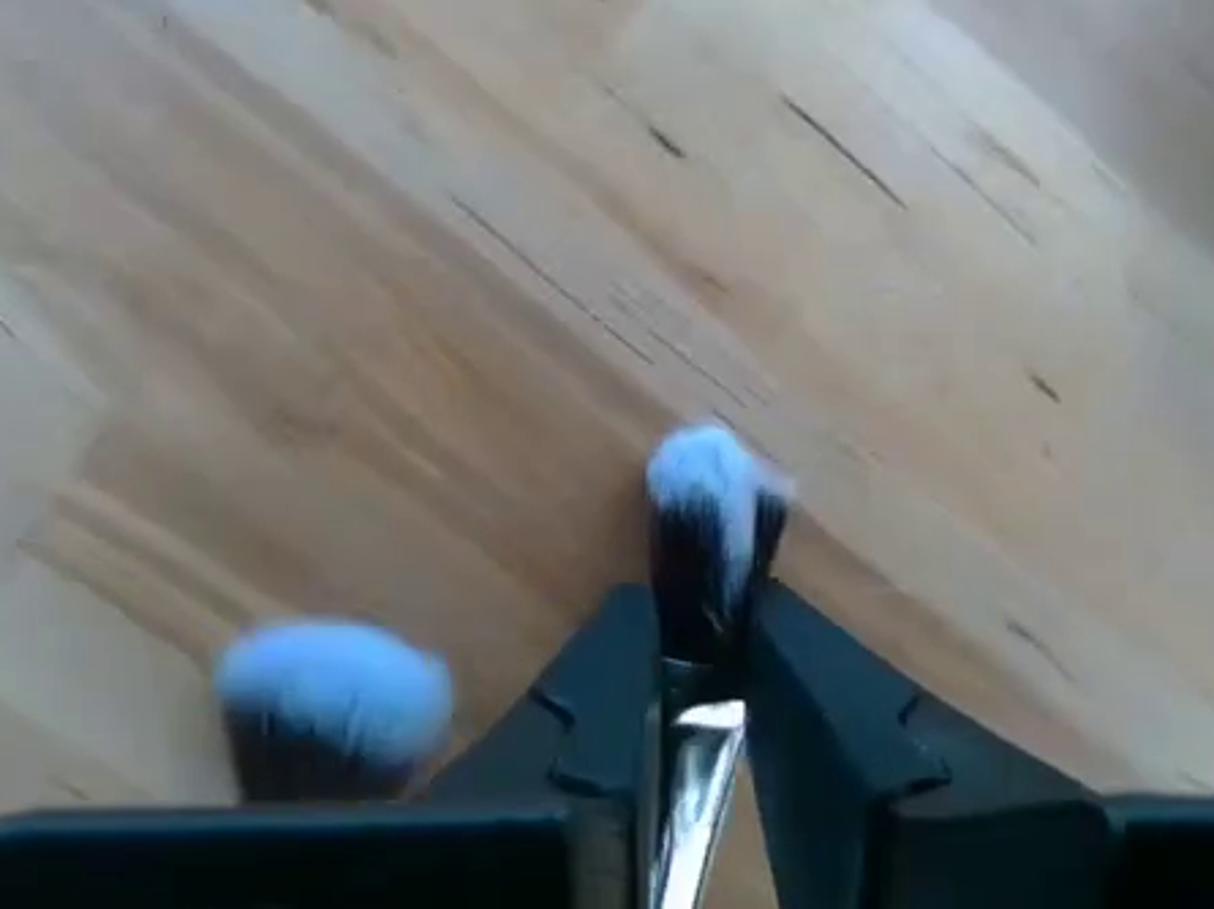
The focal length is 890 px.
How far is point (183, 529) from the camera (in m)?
0.099
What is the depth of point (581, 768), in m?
0.063
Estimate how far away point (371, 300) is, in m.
0.097
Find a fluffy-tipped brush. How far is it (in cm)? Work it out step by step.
Pixel: (336, 695)
Edge pixels: (224, 711), (450, 711)
Size in pixels = 450 − 224 = 226 px
Real size ≈ 2.5 cm
Depth = focal length × real size / size in pixels = 890 × 2.5 / 226 = 9.8 cm
